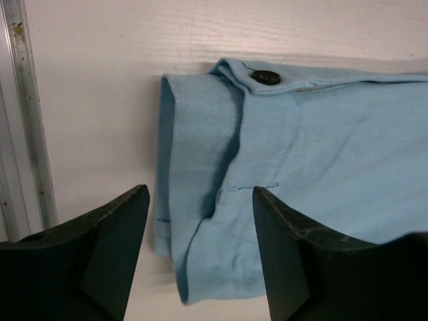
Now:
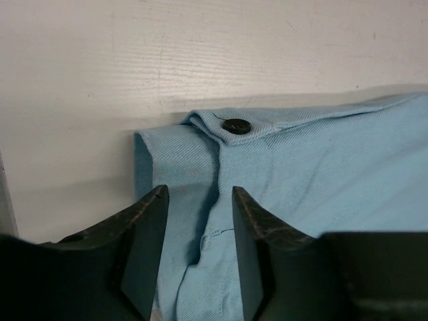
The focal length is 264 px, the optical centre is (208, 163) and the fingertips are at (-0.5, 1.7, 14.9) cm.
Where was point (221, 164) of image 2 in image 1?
[244, 113]
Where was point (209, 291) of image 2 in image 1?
[221, 247]
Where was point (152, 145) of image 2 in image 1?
[177, 87]
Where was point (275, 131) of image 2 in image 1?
[306, 86]
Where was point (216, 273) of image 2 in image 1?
[229, 231]
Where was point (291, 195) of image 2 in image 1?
[317, 162]
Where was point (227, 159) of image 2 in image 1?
[251, 109]
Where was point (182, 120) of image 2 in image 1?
[210, 69]
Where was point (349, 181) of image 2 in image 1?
[384, 159]
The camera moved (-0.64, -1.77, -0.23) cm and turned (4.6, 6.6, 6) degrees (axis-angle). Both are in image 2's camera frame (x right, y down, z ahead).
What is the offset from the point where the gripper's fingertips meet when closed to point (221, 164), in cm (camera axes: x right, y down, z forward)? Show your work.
Match in image 1: (244, 113)
Lens distortion: small
Without the rotation = (244, 113) rotated by (-4.6, -6.6, -6) degrees = (209, 133)
Parallax in y = 133 - 164 = -31 px
Pixels from centre = 133 - 163 = -30 px
Depth = (focal length * move down - pixels from centre * move ahead) / parallax = (264 * (-1.77) - (-30) * (-0.23)) / (-31) = (-467.28 - 6.9) / (-31) = -474.18 / (-31) = 15.3 cm
Right of the camera = (x - centre x) * depth / focal length = (221 - 208) * 15.3 / 264 = 0.8 cm
Down from the camera = (y - centre y) * depth / focal length = (164 - 163) * 15.3 / 264 = 0.1 cm
From the fingertips = (right, down, depth) - fingertips = (0.8, 0.1, 15.3) - (-0.5, 1.7, 14.9) = (1.3, -1.6, 0.4) cm
Is that point where the fingertips would close? maybe
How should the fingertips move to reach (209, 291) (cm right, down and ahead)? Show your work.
Match in image 1: (221, 247)
Lens distortion: small
Without the rotation = (221, 247) rotated by (-4.6, -6.6, -6) degrees = (201, 271)
Parallax in y = 271 - 291 = -20 px
Pixels from centre = 271 - 163 = 108 px
Depth = (focal length * move down - pixels from centre * move ahead) / parallax = (264 * (-1.77) - 108 * (-0.23)) / (-20) = (-467.28 - (-24.84)) / (-20) = -442.44 / (-20) = 22.1 cm
Right of the camera = (x - centre x) * depth / focal length = (209 - 208) * 22.1 / 264 = 0.1 cm
Down from the camera = (y - centre y) * depth / focal length = (291 - 163) * 22.1 / 264 = 10.7 cm
From the fingertips = (right, down, depth) - fingertips = (0.1, 10.7, 22.1) - (-0.5, 1.7, 14.9) = (0.6, 9.0, 7.2) cm
Is that point where the fingertips would close? no
